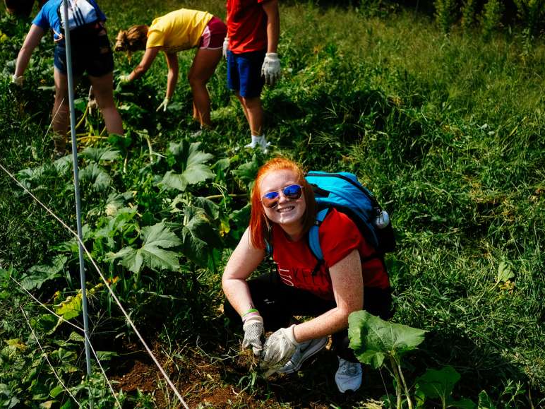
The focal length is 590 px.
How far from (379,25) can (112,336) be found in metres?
4.37

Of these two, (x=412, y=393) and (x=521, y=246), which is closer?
(x=412, y=393)

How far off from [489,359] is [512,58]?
3.12 meters

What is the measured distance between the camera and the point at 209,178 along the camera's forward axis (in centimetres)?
360

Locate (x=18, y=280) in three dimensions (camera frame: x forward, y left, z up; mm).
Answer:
(2834, 1196, -360)

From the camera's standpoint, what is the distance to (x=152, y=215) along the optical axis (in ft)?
10.2

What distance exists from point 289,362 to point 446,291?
942 millimetres

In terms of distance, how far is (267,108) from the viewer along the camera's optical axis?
481 cm

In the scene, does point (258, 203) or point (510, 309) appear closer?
point (258, 203)

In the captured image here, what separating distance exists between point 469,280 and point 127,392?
1.82 meters

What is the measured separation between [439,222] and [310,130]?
1354 mm

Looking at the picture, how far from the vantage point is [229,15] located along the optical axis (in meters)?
4.22

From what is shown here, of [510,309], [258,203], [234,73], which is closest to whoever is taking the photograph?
[258,203]

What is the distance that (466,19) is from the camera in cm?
552

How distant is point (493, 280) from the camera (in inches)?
124

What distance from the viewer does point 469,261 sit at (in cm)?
330

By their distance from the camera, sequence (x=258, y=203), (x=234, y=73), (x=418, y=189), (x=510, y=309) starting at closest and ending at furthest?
(x=258, y=203) → (x=510, y=309) → (x=418, y=189) → (x=234, y=73)

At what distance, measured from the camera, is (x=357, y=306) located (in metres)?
2.28

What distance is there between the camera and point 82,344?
2.74 meters

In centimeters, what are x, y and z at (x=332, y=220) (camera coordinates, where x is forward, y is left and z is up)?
(225, -23, -6)

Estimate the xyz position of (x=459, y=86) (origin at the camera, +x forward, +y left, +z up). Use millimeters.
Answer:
(4546, -1449, 915)

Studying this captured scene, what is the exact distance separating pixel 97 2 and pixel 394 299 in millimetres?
6486

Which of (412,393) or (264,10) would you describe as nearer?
(412,393)
